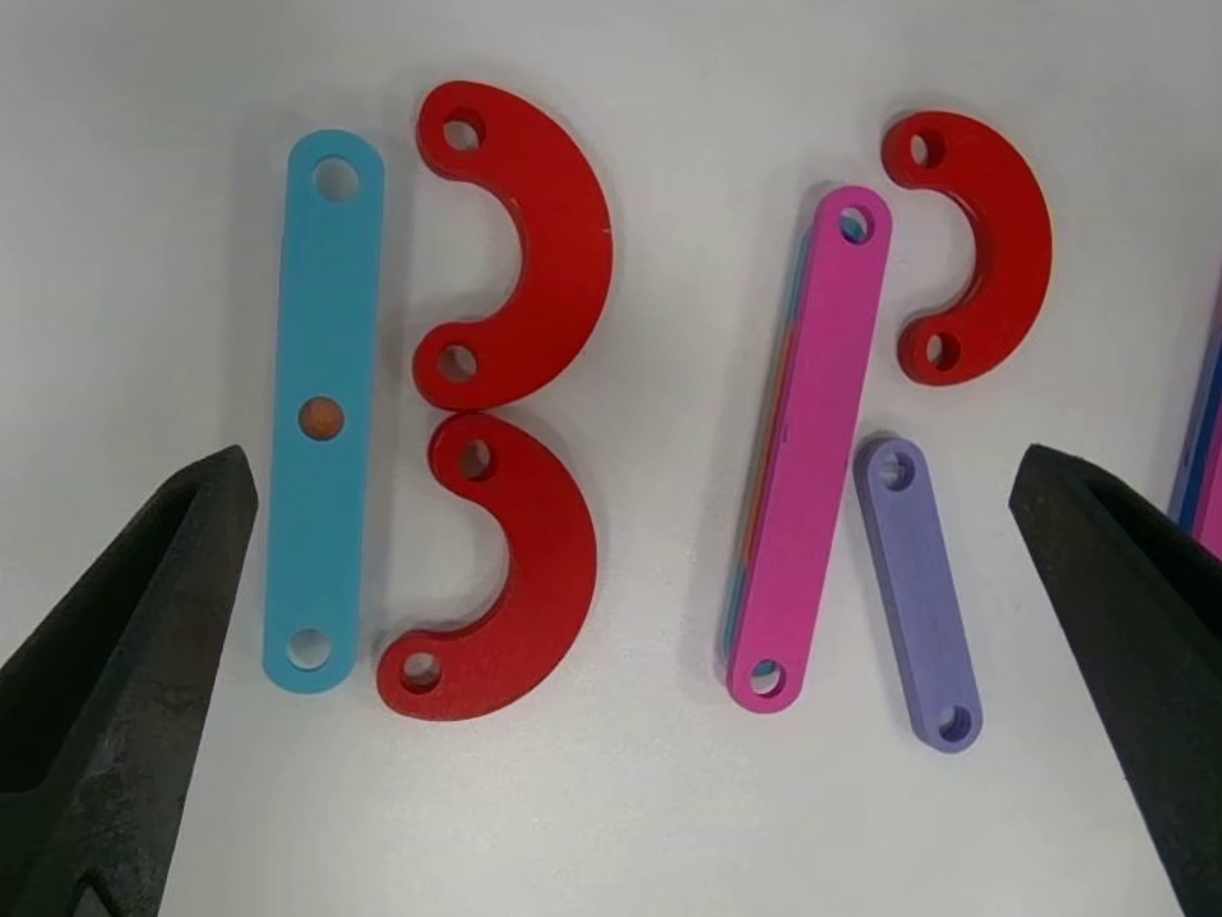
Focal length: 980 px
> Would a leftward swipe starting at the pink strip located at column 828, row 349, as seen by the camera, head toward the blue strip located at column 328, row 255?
yes
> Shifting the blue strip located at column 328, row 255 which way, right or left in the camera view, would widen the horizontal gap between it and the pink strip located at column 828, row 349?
left
